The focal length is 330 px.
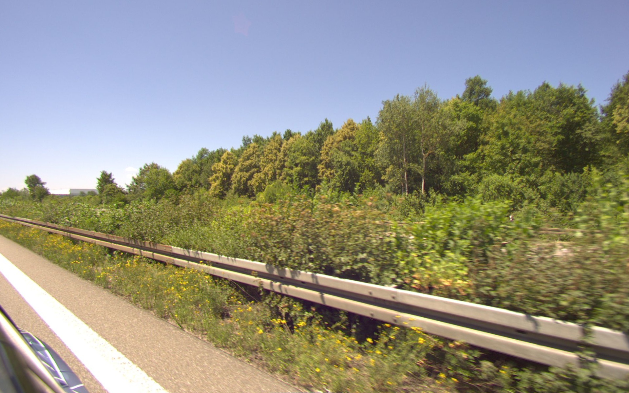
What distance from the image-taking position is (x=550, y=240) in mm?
2360

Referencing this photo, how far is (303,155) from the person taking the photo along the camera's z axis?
1971 inches

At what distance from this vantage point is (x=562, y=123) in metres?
31.4

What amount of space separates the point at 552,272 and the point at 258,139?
205ft

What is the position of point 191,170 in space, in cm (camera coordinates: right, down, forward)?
(-2508, -505, 6941)

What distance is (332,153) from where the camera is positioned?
138 feet

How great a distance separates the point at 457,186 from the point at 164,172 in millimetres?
55689

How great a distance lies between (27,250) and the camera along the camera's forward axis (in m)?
10.1

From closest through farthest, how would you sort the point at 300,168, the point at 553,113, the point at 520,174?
the point at 520,174 → the point at 553,113 → the point at 300,168

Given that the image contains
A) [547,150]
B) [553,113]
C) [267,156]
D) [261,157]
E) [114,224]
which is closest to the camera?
[114,224]

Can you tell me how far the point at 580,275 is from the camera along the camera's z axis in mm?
2266

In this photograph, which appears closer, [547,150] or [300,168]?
[547,150]

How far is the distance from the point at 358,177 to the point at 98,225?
115 ft

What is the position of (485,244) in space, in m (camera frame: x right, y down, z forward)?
(1.47, 0.40, 2.74)

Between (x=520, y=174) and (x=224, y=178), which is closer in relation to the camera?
(x=520, y=174)

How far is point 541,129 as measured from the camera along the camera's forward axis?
102 ft

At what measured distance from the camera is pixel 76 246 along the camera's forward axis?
30.6 ft

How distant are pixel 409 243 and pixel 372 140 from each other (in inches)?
1575

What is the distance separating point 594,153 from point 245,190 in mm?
48915

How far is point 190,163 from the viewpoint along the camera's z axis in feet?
243

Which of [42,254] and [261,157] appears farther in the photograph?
[261,157]

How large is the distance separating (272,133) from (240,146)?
321 inches

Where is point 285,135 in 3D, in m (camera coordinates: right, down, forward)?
(-4.68, -11.48, 64.28)
